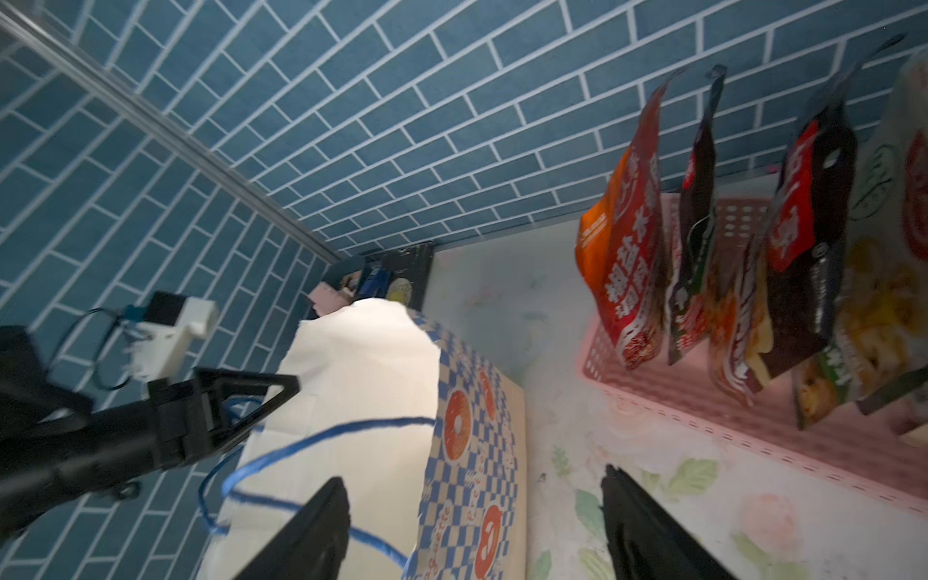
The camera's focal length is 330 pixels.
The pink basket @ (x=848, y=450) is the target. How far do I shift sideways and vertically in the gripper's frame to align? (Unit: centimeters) To line the gripper up with the pink basket @ (x=848, y=450) in its own frame, it should move 35.1 cm right and 16.1 cm down.
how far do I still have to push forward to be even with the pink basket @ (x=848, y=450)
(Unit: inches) The forward offset of the pink basket @ (x=848, y=450) from the gripper's fingertips along the approach axis is 6.0 in.
